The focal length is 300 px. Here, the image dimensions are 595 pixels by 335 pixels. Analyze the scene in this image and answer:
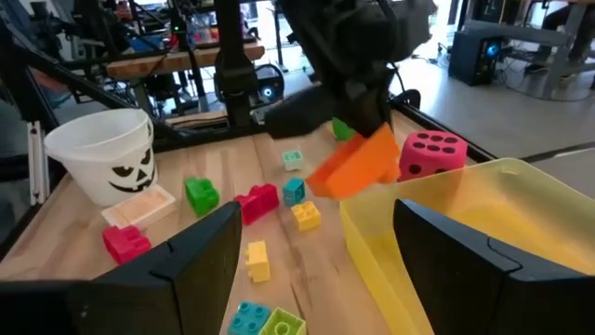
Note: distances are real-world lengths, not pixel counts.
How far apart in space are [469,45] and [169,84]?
10.351 ft

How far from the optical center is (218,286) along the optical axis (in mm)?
81

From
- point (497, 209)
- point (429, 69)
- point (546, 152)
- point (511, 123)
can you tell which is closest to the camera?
point (497, 209)

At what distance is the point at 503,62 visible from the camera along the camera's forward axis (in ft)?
11.027

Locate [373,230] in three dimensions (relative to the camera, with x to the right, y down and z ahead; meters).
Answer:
(0.098, 0.083, 0.387)

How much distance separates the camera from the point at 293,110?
230 mm

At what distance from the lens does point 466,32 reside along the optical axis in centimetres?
332.0

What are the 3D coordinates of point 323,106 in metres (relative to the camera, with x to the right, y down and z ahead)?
(0.021, -0.046, 0.235)

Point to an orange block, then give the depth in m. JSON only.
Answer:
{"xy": [355, 168], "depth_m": 0.274}

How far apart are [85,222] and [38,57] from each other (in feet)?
0.985

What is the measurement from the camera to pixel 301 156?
53.3 centimetres

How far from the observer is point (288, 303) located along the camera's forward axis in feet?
1.048

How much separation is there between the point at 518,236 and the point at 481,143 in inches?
89.25

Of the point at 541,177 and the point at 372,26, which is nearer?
the point at 372,26

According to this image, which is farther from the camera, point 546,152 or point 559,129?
point 559,129

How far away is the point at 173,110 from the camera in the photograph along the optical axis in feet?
9.477

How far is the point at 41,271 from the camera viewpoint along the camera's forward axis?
0.384 meters

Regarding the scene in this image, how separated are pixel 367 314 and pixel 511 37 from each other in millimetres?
3736
